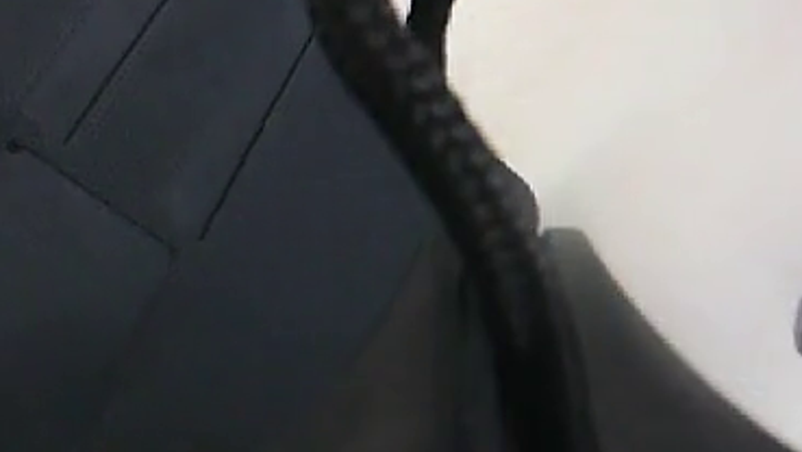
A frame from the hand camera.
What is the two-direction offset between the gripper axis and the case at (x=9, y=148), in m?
left: 0.105 m, down: 0.022 m
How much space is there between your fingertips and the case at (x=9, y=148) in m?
0.150 m
